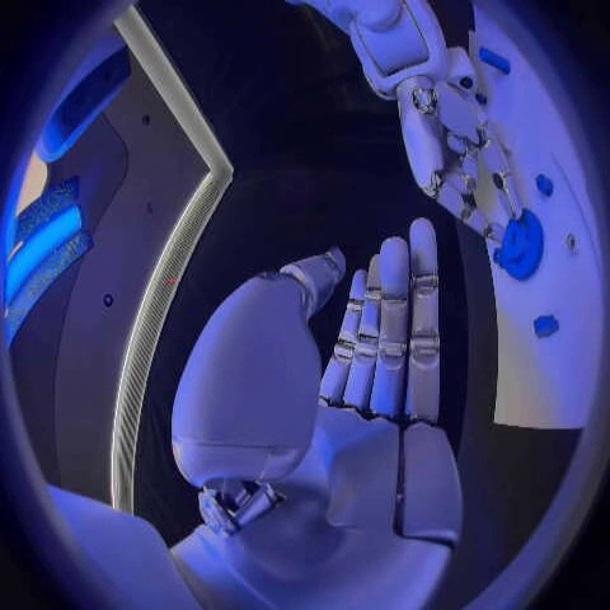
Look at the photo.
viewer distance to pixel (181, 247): 99.4cm
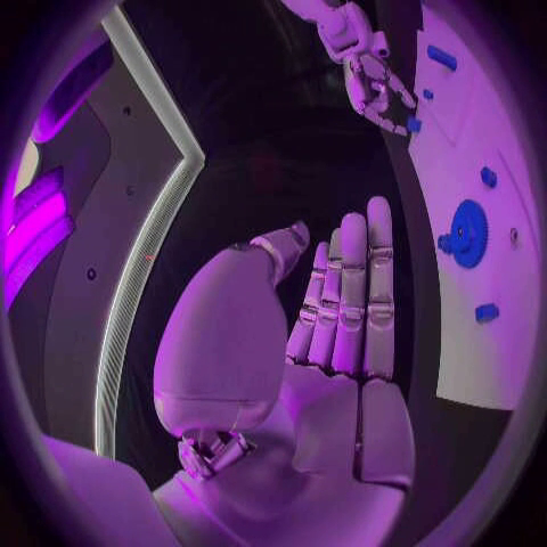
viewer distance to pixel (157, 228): 97.6cm
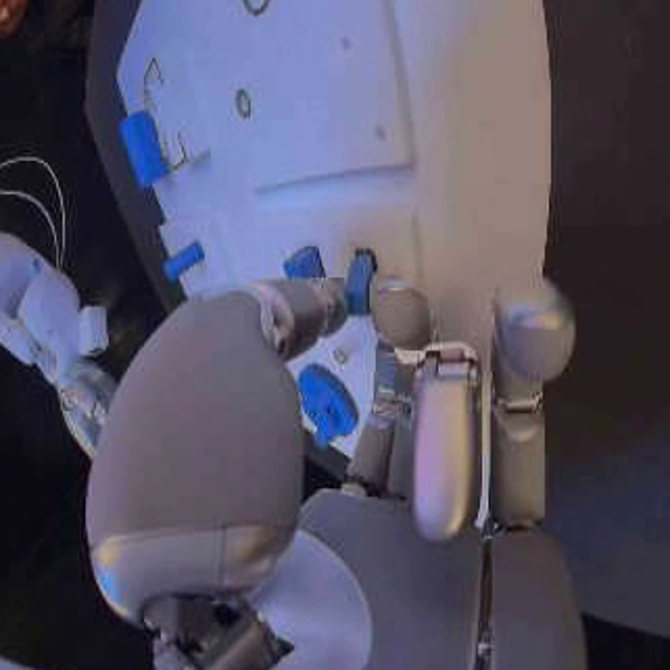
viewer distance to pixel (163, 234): 30.5cm
